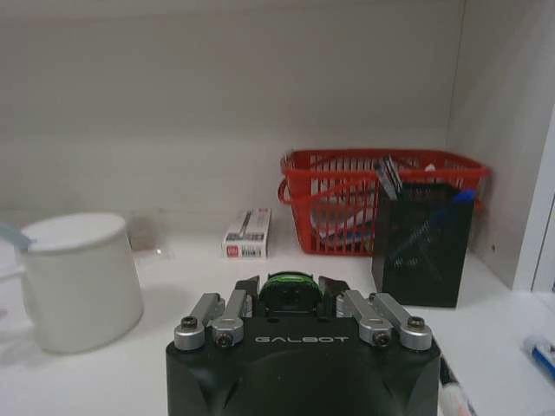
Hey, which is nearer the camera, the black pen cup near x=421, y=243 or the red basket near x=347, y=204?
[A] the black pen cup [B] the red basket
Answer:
A
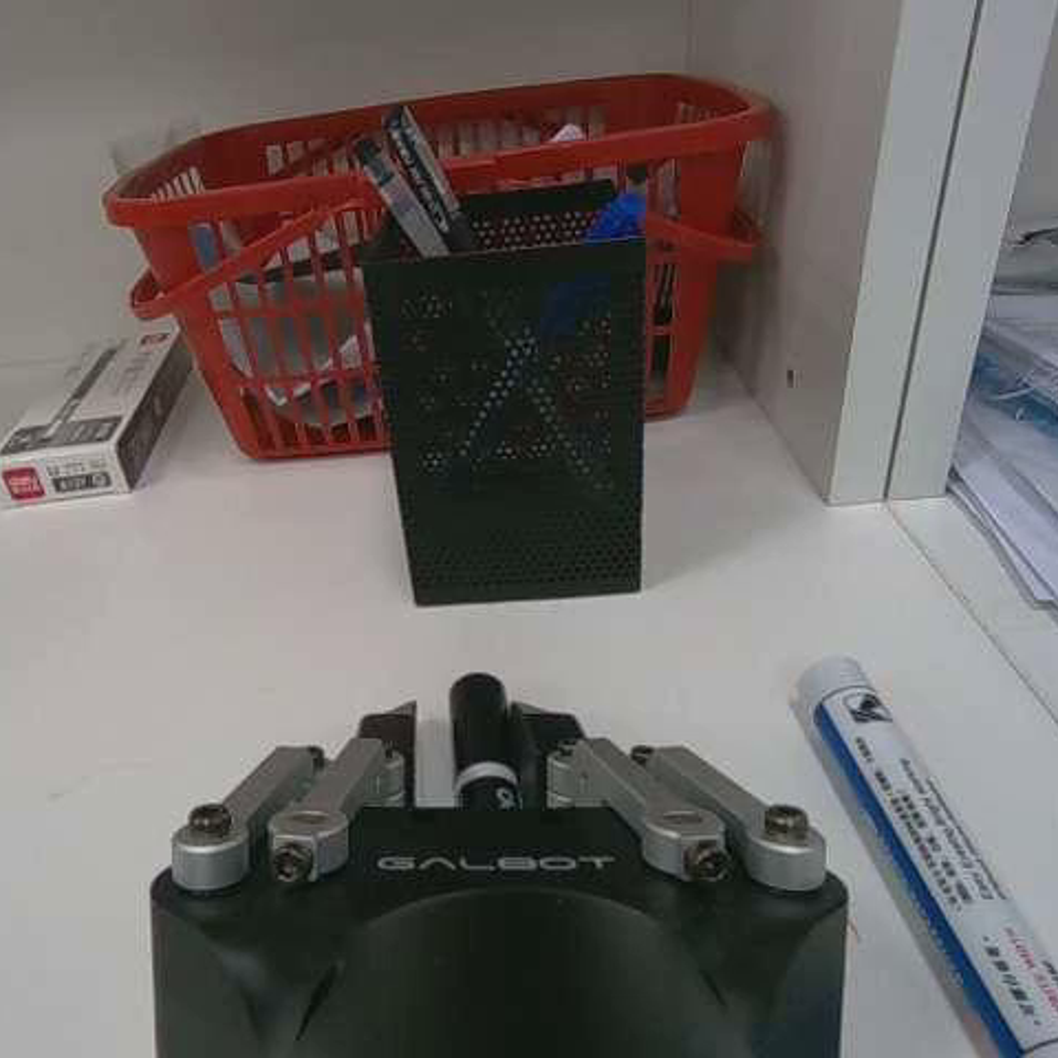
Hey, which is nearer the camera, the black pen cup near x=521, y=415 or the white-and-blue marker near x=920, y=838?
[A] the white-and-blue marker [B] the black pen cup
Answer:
A
